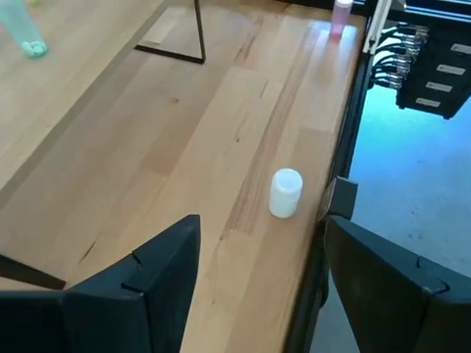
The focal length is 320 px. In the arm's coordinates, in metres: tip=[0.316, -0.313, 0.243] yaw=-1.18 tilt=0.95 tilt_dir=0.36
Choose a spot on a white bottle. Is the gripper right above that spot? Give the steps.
White bottle: pixel (287, 191)
Where the gripper would land: (236, 339)
Offset right in the picture ≈ 0.051 m
Offset up in the picture ≈ 0.128 m
Picture right, in the arm's axes = (cos(yaw), sin(yaw)) = (cos(-1.18), sin(-1.18)) = (0.381, -0.925)
Picture up, in the arm's axes = (-sin(yaw), cos(yaw)) = (0.925, 0.381)
Move = offset right * picture right + offset up * picture up = 0.051 * (0.381, -0.925) + 0.128 * (0.925, 0.381) = (0.138, 0.002) m
New position = tip + move = (0.316, -0.313) + (0.138, 0.002) = (0.454, -0.311) m
Length of the move = sqrt(0.138^2 + 0.002^2) = 0.138 m
Lined up (within 0.02 m)? 0.138 >= 0.02, so no
